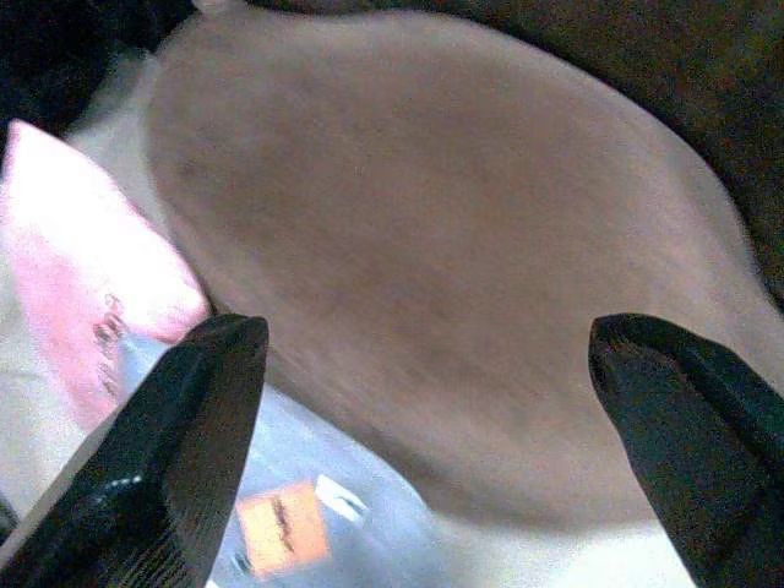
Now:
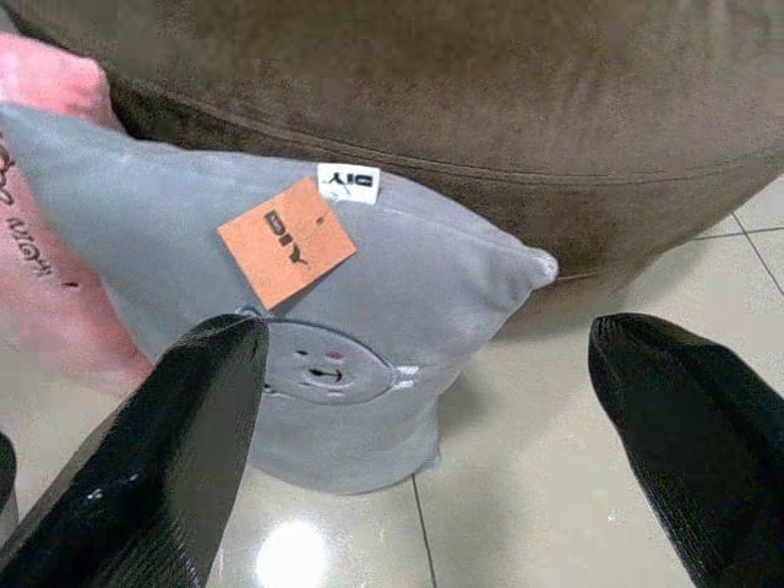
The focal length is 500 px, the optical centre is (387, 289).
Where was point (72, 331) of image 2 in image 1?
hidden
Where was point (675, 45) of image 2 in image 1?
hidden
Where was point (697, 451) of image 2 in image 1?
on the gripper
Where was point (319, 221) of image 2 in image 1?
[309, 519]
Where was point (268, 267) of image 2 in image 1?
[267, 546]
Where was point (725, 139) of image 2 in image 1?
hidden
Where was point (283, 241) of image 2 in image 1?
[281, 527]
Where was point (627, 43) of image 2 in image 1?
hidden
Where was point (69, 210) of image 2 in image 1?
hidden
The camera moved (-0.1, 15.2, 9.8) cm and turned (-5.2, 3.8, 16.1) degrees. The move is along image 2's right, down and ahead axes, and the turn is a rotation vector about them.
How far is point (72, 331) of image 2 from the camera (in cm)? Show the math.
Match in image 1: hidden, so can't triangulate
Estimated depth ≈ 41.5 cm
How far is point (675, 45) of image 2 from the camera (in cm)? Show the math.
Match in image 1: hidden, so can't triangulate
Estimated depth ≈ 30.0 cm
